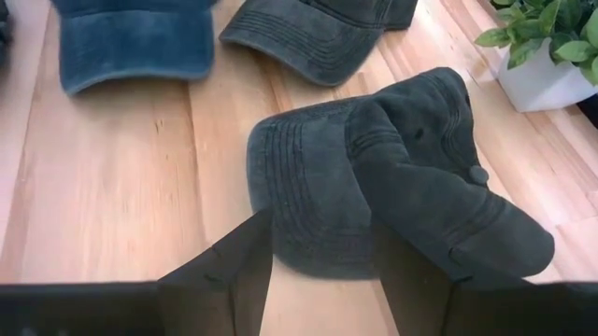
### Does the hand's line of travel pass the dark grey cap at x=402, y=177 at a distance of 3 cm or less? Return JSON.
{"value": false}

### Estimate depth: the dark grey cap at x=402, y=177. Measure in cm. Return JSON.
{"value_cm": 20.6}

